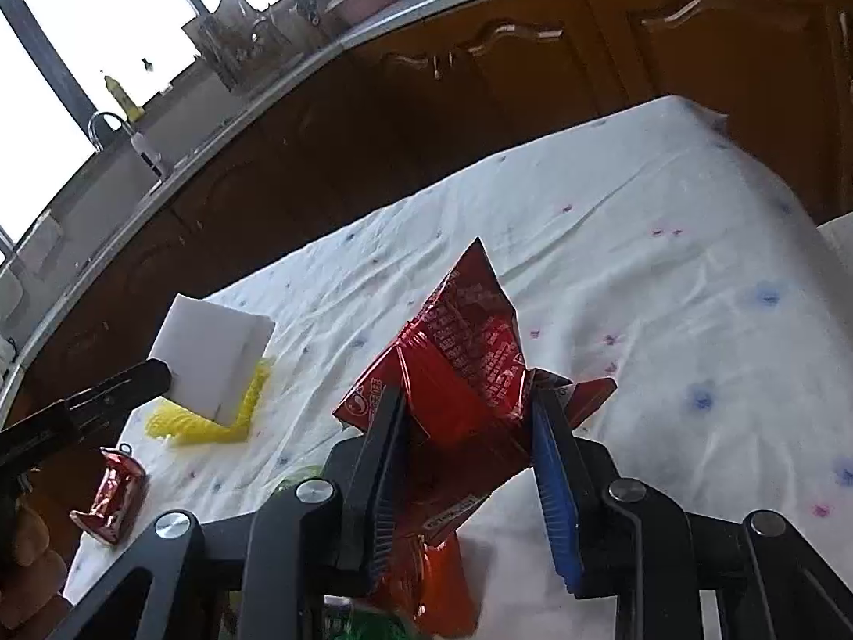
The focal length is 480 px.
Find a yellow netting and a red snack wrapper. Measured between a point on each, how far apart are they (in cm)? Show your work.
Yellow netting: at (174, 422), depth ≈ 35.6 cm
Red snack wrapper: at (456, 361), depth ≈ 12.4 cm
Difference across the image ≈ 27.5 cm
Depth difference = 35.6 - 12.4 = 23.2 cm
Straight-line distance = sqrt(difference across the image^2 + depth difference^2) = sqrt(27.5^2 + 23.2^2) = 36.0 cm
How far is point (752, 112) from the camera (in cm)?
61.5
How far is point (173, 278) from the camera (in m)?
1.213
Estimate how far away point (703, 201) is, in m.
0.262
